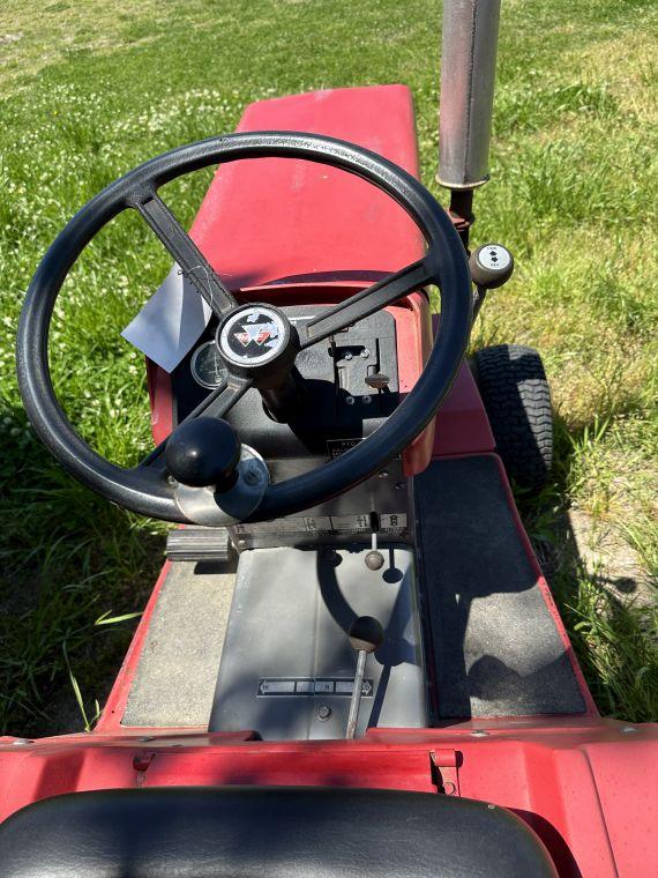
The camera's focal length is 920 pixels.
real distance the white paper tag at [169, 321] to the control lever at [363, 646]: 39.1 centimeters
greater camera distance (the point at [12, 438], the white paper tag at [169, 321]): The point at [12, 438]
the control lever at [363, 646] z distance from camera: 88.7 centimeters
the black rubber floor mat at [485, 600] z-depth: 118.7 centimeters
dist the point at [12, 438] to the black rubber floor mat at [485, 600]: 85.9 centimeters
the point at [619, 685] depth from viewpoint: 117.0 centimeters
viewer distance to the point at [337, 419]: 91.1 centimeters
